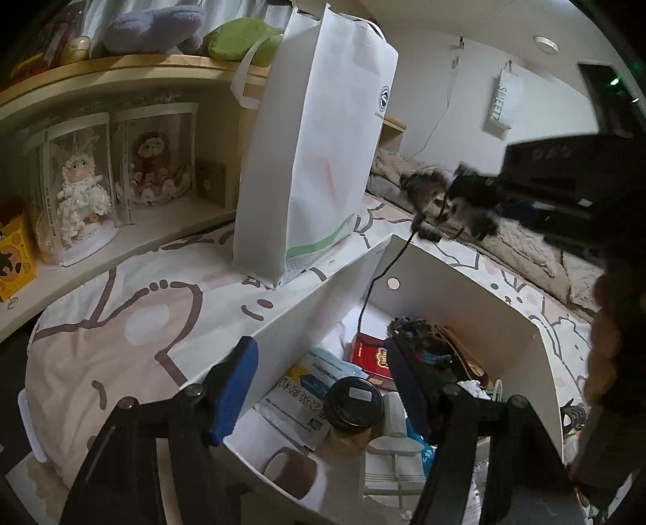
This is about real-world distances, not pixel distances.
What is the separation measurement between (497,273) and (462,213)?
607mm

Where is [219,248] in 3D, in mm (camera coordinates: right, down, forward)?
(-157, -45, 363)

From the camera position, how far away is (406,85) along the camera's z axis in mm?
941

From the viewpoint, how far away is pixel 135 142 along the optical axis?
0.311 metres

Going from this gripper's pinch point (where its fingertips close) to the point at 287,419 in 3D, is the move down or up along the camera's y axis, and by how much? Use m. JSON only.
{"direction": "down", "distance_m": 0.090}

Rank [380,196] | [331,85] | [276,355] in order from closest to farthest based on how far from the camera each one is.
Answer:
1. [276,355]
2. [331,85]
3. [380,196]

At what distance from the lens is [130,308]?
0.231 meters

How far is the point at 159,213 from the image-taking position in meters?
0.373

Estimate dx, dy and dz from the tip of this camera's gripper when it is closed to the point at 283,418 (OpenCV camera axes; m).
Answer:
(-0.032, 0.090, 0.060)

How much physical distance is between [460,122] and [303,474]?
4.490 ft

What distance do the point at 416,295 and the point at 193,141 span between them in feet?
1.522

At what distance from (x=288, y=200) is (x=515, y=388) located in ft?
1.217

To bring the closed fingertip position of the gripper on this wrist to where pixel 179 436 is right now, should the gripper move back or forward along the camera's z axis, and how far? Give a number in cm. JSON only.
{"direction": "back", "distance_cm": 8.1}

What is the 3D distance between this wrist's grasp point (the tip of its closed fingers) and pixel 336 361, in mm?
121

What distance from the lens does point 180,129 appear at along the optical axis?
345 millimetres

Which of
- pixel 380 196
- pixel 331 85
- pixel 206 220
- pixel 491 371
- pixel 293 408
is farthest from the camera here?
pixel 380 196

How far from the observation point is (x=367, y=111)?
273 mm

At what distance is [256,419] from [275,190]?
24.1 centimetres

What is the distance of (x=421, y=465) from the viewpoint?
135 mm

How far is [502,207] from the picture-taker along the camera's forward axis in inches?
5.08

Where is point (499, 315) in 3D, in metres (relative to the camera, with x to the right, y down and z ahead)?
(0.242, 0.052, 0.269)

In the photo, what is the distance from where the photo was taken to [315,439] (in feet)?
0.587

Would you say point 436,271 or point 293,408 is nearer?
point 293,408

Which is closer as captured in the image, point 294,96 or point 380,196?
point 294,96

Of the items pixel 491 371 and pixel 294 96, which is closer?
pixel 294 96

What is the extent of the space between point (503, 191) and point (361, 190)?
1.023ft

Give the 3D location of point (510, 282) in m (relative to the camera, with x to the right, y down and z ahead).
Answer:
(0.550, 0.015, 0.562)
